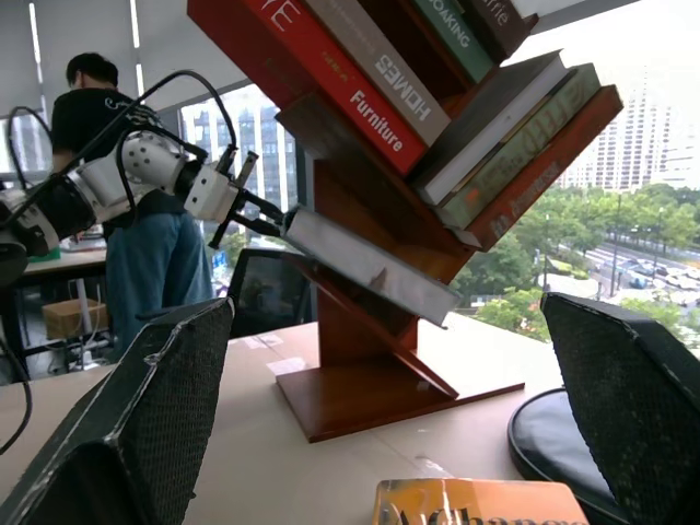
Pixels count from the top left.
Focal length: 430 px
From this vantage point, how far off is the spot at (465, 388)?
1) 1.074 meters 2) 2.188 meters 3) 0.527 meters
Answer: 3
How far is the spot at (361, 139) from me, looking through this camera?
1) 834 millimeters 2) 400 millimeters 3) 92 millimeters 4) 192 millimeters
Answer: 2
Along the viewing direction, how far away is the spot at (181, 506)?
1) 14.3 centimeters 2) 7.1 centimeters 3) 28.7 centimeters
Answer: 2
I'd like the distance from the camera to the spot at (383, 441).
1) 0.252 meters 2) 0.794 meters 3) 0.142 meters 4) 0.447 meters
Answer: 4
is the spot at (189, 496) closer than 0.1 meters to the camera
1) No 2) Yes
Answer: 2
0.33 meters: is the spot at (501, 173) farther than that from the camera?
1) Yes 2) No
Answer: 1
